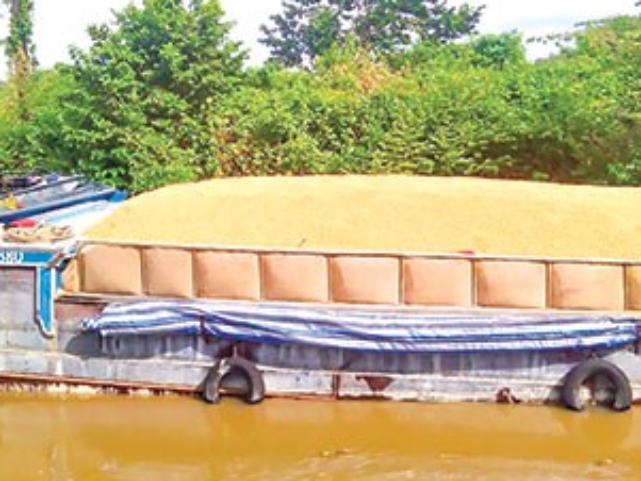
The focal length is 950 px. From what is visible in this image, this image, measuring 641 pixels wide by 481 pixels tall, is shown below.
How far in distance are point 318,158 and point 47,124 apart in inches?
205

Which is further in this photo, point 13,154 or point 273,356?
point 13,154

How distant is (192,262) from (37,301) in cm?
163

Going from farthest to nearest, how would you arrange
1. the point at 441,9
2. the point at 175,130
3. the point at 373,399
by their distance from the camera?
the point at 441,9 → the point at 175,130 → the point at 373,399

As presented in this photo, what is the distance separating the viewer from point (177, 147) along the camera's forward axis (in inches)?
622

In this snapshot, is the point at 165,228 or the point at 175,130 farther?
the point at 175,130

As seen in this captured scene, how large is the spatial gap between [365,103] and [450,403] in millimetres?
7340

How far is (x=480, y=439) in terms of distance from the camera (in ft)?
26.8

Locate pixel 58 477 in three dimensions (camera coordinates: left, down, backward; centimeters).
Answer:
(211, 191, -754)

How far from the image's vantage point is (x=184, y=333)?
898 centimetres

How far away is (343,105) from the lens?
15317mm

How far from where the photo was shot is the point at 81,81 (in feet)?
53.3

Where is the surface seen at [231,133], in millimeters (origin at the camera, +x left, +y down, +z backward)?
(1490, -1788, -15640)

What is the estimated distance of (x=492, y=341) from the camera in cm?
859

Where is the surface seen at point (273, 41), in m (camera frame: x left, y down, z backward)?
(1.95, -8.25, -39.03)

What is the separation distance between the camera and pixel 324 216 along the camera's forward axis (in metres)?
9.92

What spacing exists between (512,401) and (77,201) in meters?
5.89

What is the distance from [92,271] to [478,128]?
744 cm

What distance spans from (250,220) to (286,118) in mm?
5653

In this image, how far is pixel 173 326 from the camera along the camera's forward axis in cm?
888

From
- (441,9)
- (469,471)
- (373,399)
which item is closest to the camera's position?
(469,471)

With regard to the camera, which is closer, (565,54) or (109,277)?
(109,277)

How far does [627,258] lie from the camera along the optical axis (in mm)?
8979
